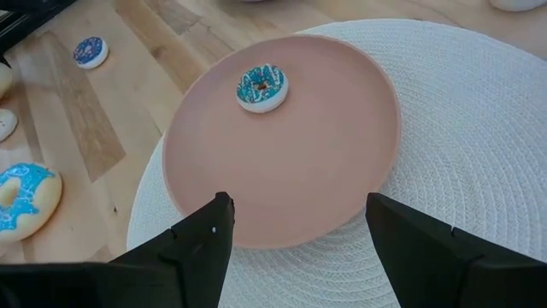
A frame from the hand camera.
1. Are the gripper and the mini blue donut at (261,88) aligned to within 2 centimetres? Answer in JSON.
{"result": false}
